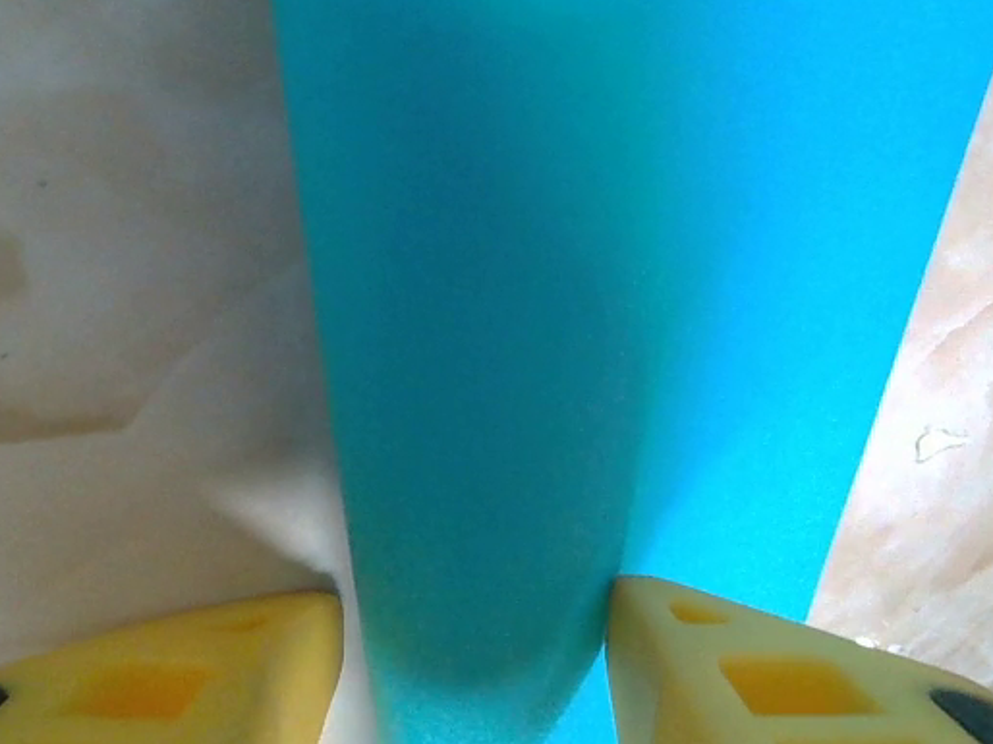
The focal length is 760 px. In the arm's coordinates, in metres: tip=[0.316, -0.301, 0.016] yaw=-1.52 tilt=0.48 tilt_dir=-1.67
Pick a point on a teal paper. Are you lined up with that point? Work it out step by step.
Teal paper: at (630, 122)
Where the gripper would land: (455, 598)
Gap right in the image ≈ 0.019 m
Gap up in the image ≈ 0.057 m
Image right, in the arm's axes = (cos(yaw), sin(yaw)) = (cos(-1.52), sin(-1.52)) = (0.051, -0.999)
Image up, in the arm's axes = (-sin(yaw), cos(yaw)) = (0.999, 0.051)
Move = gap right × image right + gap up × image up = 0.019 × (0.051, -0.999) + 0.057 × (0.999, 0.051) = (0.058, -0.016) m
Target = tip + move = (0.316, -0.301) + (0.058, -0.016) = (0.374, -0.317) m
Distance to move = √(0.058² + (-0.016)²) = 0.060 m
Lined up (within 0.02 m)? 0.060 ≥ 0.02, so no
